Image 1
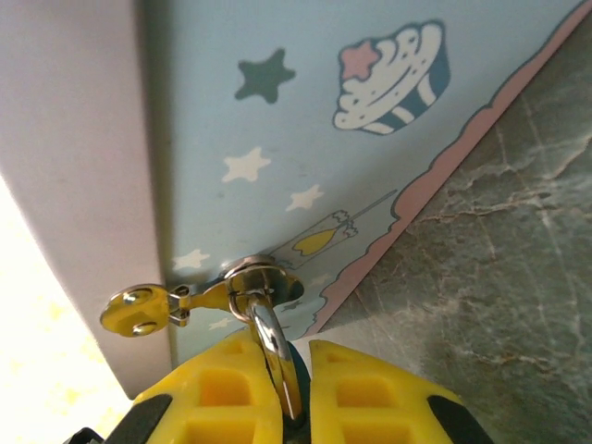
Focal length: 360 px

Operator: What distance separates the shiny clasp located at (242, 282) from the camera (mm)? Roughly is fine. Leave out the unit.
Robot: 70
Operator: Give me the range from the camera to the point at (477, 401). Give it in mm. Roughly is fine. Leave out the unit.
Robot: 79
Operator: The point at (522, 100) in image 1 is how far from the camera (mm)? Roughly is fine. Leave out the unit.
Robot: 60
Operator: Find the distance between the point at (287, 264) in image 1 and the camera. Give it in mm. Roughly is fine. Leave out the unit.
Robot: 79
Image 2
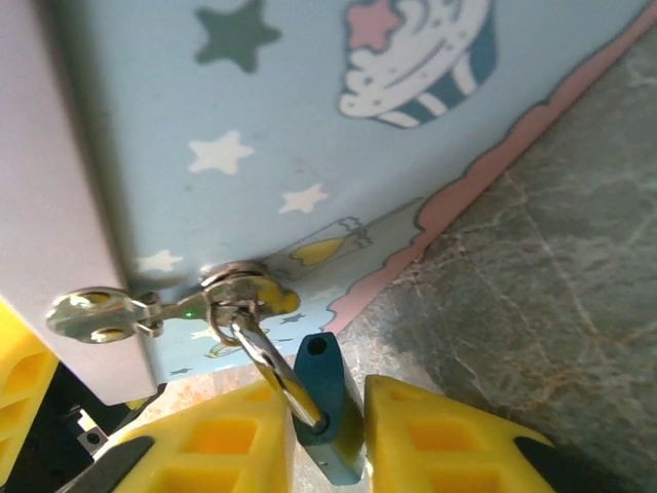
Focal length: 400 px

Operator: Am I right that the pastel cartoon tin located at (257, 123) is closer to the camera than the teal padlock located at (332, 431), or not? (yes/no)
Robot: Yes.
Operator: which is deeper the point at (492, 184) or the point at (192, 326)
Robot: point at (192, 326)
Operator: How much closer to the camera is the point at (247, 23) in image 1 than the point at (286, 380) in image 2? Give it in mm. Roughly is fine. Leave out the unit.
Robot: 40
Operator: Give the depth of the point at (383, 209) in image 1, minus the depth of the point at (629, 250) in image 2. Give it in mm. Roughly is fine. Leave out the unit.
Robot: 25
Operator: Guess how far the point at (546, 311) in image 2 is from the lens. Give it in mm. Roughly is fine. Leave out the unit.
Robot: 62
